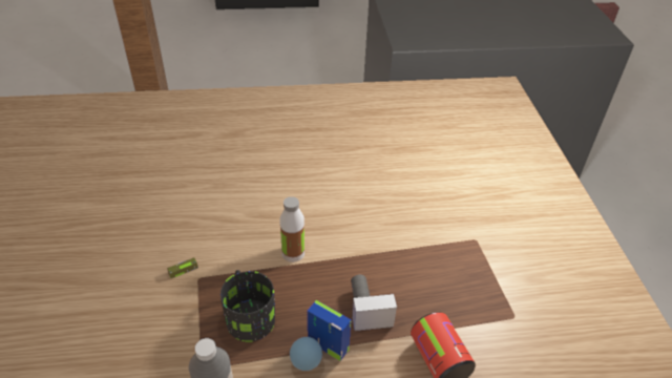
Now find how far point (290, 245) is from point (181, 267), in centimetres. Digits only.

22.3

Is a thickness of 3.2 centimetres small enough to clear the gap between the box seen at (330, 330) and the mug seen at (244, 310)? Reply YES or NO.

YES

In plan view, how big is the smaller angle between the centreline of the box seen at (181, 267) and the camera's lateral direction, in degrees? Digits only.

30

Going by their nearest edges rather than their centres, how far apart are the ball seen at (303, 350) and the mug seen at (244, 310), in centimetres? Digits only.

6.3

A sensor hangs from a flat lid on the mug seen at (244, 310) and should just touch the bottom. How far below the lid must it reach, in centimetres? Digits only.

8.4

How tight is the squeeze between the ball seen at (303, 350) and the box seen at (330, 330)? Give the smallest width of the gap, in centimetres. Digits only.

0.8

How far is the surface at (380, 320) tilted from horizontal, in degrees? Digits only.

90

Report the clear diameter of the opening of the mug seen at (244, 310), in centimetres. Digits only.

9.2

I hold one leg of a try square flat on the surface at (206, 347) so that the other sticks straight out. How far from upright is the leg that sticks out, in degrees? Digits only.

0

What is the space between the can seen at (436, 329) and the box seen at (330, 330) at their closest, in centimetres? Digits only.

11.1

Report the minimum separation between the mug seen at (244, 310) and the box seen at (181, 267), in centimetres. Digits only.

10.8

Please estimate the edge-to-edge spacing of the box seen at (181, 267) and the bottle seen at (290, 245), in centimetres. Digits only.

17.2

